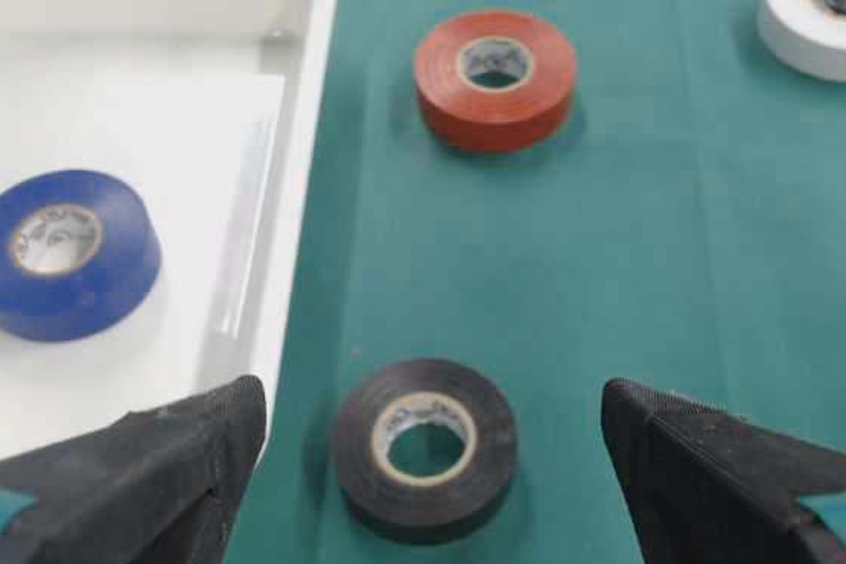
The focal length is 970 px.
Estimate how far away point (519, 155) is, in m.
0.438
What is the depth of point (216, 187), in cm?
43.3
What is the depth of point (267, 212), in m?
0.396
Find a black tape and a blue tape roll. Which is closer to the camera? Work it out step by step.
Black tape: at (454, 505), depth ≈ 33.1 cm
Blue tape roll: at (61, 254), depth ≈ 40.8 cm
Comparison: 33.1 < 40.8
Closer to the camera: black tape
